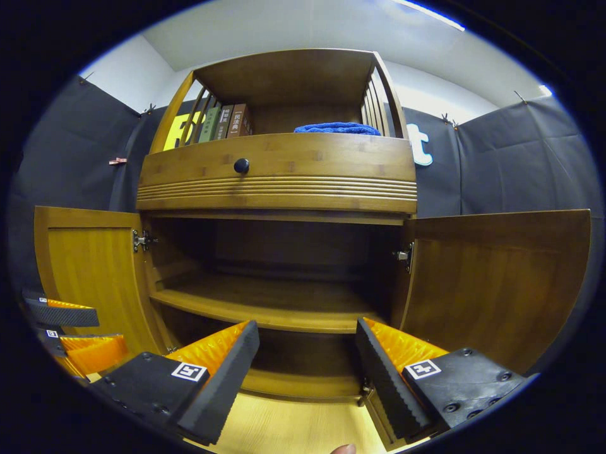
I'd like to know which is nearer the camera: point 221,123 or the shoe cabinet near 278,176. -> It looks like the shoe cabinet near 278,176 is nearer.
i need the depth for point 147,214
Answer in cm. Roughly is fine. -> Somewhere near 14 centimeters.
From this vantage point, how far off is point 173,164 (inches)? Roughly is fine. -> Roughly 5 inches from the viewpoint.
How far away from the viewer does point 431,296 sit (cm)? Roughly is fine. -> The depth is 9 centimeters.
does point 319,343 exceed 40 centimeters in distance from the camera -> no
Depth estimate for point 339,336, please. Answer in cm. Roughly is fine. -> The camera is 27 centimeters from point 339,336.
